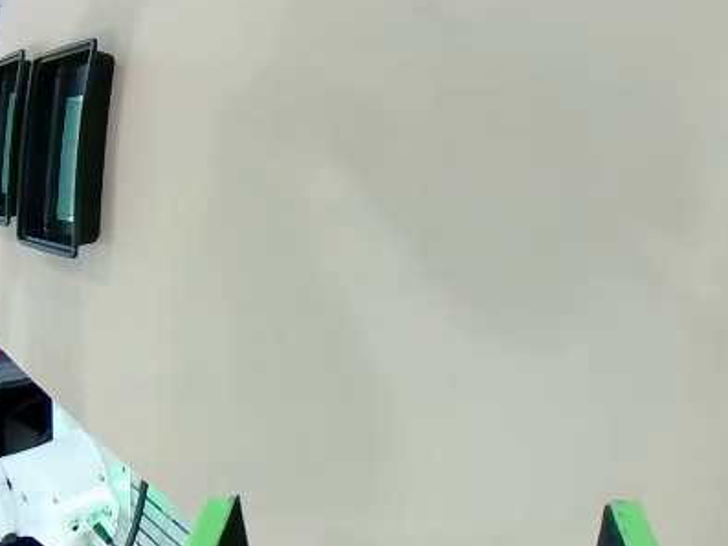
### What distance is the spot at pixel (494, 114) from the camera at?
~31.0 centimeters

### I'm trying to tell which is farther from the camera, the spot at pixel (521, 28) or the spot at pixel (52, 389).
The spot at pixel (52, 389)

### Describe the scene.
A mostly empty, pale beige surface fills the view, with two black rectangular containers near the upper left edge. Two green-and-black gripper tips show at the bottom, and some white equipment with a dark cable is visible past the surface's edge at the lower left.

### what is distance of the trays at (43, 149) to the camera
~60.4 centimeters

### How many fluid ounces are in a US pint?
16 fluid ounces

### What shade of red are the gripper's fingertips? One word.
Green

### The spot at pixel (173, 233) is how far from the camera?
~48.1 centimeters

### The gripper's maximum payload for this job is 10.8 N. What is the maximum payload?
The maximum payload is 10.8 N.

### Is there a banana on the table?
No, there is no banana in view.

